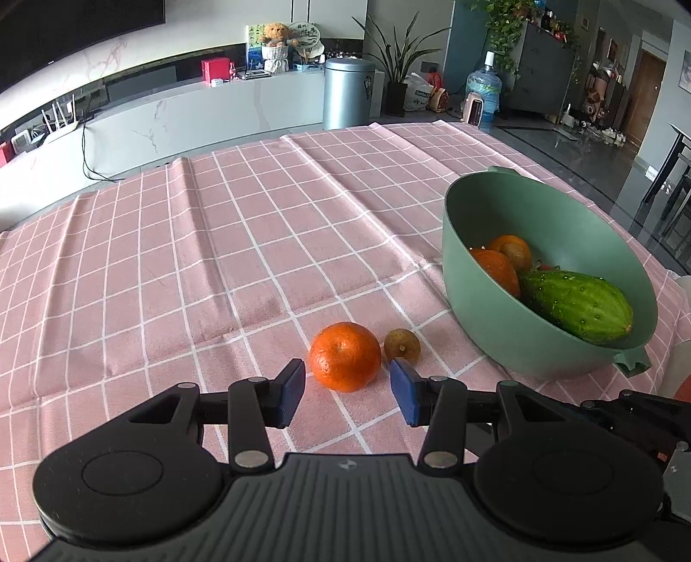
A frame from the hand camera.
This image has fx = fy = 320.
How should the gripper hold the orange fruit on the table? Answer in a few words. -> Gently around its sides, without squeezing hard.
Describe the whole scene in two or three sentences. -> A dark two-fingered gripper is over a table covered with a pink cloth with white grid lines, with an orange citrus fruit and a small brownish round fruit near its fingers. To the right is a green bowl holding more fruit and a bumpy green vegetable. Behind the table is a room with a white ledge, a silver bin, potted plants and a water bottle.
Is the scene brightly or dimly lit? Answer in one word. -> Brightly
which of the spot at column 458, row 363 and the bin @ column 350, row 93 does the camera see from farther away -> bin @ column 350, row 93
